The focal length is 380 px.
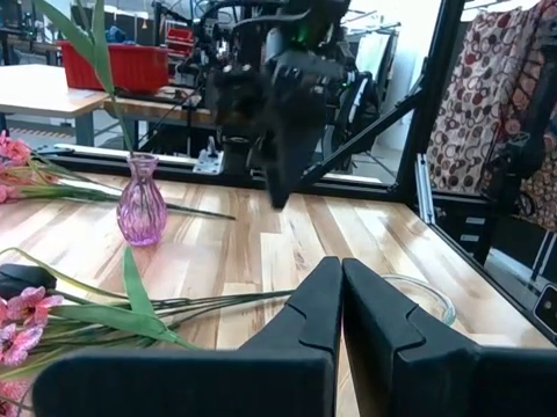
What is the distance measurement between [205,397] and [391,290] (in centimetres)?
5.4

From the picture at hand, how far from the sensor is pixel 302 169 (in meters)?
0.343

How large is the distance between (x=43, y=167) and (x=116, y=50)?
1.441 m

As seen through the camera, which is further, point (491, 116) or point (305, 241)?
point (491, 116)

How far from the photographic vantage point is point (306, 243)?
56.0cm

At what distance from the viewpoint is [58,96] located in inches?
62.73

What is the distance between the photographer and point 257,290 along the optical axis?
43.2 centimetres

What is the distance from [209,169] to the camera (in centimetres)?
77.8

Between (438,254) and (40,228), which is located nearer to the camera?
(40,228)

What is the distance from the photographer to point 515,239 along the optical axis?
262.1 cm

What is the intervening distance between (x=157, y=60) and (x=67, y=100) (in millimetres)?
593

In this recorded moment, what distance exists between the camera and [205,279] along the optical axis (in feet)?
1.447

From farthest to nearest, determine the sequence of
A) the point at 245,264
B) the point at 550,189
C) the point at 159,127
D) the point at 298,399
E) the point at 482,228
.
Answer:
the point at 550,189, the point at 159,127, the point at 482,228, the point at 245,264, the point at 298,399

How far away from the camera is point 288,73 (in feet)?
1.025

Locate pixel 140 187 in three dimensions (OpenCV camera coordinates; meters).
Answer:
(-0.169, -0.026, 0.479)

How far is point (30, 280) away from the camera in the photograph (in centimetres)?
32.6

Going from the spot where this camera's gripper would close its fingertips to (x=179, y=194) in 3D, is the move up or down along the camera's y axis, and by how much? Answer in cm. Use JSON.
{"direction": "up", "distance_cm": 4.6}

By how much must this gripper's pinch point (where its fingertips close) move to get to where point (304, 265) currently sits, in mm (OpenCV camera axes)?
(16, 56, 387)

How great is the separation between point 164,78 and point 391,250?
1895 millimetres

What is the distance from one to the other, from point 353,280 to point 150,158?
444mm

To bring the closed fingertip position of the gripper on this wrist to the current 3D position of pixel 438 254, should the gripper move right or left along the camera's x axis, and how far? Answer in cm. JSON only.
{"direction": "right", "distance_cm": 23.5}

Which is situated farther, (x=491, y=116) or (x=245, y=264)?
(x=491, y=116)

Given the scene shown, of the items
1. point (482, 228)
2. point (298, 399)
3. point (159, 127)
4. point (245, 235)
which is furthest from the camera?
point (159, 127)

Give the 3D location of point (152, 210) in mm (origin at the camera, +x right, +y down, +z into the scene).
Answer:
(-157, 2, 488)

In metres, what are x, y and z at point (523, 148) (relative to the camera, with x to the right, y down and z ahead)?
(0.533, -0.130, 0.770)

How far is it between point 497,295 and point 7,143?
29.43 inches

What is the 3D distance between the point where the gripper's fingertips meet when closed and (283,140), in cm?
24.9
